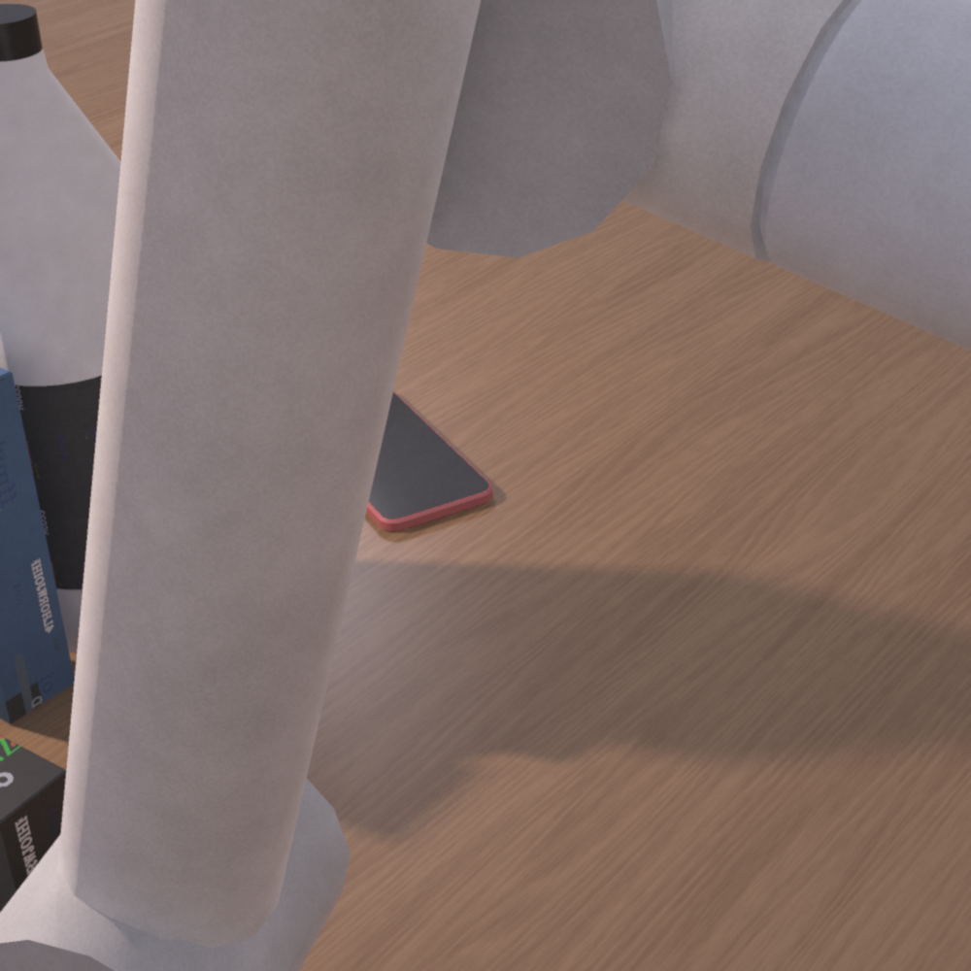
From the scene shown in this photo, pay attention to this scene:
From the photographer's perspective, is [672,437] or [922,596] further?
[672,437]

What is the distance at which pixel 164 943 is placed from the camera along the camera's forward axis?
1.344 feet

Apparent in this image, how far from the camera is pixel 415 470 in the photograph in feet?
3.061

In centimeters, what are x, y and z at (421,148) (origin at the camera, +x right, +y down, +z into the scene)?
(-1.2, -6.1, 28.9)

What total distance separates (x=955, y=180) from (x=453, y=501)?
2.088 feet

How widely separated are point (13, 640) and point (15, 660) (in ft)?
0.037

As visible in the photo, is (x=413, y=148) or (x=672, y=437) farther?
(x=672, y=437)

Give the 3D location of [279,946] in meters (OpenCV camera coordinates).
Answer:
(-0.057, 0.127, 0.440)

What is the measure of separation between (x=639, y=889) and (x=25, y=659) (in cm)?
30.8

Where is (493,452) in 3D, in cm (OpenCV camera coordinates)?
(0.5, -2.0, 96.3)

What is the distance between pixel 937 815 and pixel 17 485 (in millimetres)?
434

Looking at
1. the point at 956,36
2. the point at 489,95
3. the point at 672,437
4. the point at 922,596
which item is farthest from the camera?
the point at 672,437

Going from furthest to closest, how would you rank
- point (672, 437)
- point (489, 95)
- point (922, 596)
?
point (672, 437) > point (922, 596) > point (489, 95)

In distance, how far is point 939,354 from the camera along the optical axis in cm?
105.7

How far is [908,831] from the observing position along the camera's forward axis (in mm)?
693

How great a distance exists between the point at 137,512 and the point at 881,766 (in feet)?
1.591

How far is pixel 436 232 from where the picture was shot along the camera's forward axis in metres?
0.331

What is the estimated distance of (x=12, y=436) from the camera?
70.5 centimetres

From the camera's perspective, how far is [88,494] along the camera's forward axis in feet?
2.487

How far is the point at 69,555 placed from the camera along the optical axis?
77.5 centimetres

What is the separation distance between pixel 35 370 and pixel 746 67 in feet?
1.623

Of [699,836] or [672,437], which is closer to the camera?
[699,836]

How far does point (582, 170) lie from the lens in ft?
1.028
